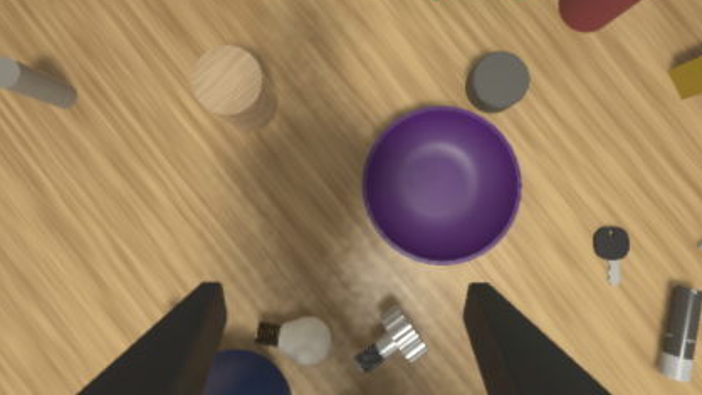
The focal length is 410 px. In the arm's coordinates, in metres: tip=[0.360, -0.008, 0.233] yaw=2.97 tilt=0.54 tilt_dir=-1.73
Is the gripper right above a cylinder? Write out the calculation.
Cylinder: pixel (234, 88)
Where the gripper would land: (348, 235)
Error right in the image ~ -0.071 m
Error up in the image ~ 0.095 m
Image right, in the arm's axes = (cos(yaw), sin(yaw)) = (cos(2.97), sin(2.97)) = (-0.985, 0.171)
Image up, in the arm's axes = (-sin(yaw), cos(yaw)) = (-0.171, -0.985)
Move = error right * image right + error up * image up = -0.071 * (-0.985, 0.171) + 0.095 * (-0.171, -0.985) = (0.054, -0.106) m
Target = tip + move = (0.360, -0.008) + (0.054, -0.106) = (0.414, -0.114) m
Distance to move = sqrt(0.054**2 + (-0.106)**2) = 0.119 m
Lined up (within 0.02 m)? 0.119 >= 0.02, so no
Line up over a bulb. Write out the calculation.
Bulb: pixel (296, 338)
Where the gripper would land: (348, 235)
Error right in the image ~ -0.035 m
Error up in the image ~ -0.068 m
Image right, in the arm's axes = (cos(yaw), sin(yaw)) = (cos(2.97), sin(2.97)) = (-0.985, 0.171)
Image up, in the arm's axes = (-sin(yaw), cos(yaw)) = (-0.171, -0.985)
Move = error right * image right + error up * image up = -0.035 * (-0.985, 0.171) + (-0.068) * (-0.171, -0.985) = (0.046, 0.061) m
Target = tip + move = (0.360, -0.008) + (0.046, 0.061) = (0.406, 0.053) m
Distance to move = sqrt(0.046**2 + 0.061**2) = 0.076 m
Lined up already (within 0.02 m)? 0.076 >= 0.02, so no
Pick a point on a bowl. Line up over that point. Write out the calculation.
Bowl: pixel (442, 185)
Where the gripper would land: (348, 235)
Error right in the image ~ 0.071 m
Error up in the image ~ 0.038 m
Image right, in the arm's axes = (cos(yaw), sin(yaw)) = (cos(2.97), sin(2.97)) = (-0.985, 0.171)
Image up, in the arm's axes = (-sin(yaw), cos(yaw)) = (-0.171, -0.985)
Move = error right * image right + error up * image up = 0.071 * (-0.985, 0.171) + 0.038 * (-0.171, -0.985) = (-0.076, -0.025) m
Target = tip + move = (0.360, -0.008) + (-0.076, -0.025) = (0.284, -0.033) m
Distance to move = sqrt((-0.076)**2 + (-0.025)**2) = 0.080 m
Lined up already (within 0.02 m)? 0.080 >= 0.02, so no
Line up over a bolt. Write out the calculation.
Bolt: pixel (392, 342)
Where the gripper would land: (348, 235)
Error right in the image ~ 0.031 m
Error up in the image ~ -0.071 m
Image right, in the arm's axes = (cos(yaw), sin(yaw)) = (cos(2.97), sin(2.97)) = (-0.985, 0.171)
Image up, in the arm's axes = (-sin(yaw), cos(yaw)) = (-0.171, -0.985)
Move = error right * image right + error up * image up = 0.031 * (-0.985, 0.171) + (-0.071) * (-0.171, -0.985) = (-0.018, 0.075) m
Target = tip + move = (0.360, -0.008) + (-0.018, 0.075) = (0.342, 0.067) m
Distance to move = sqrt((-0.018)**2 + 0.075**2) = 0.077 m
Lined up already (within 0.02 m)? 0.077 >= 0.02, so no
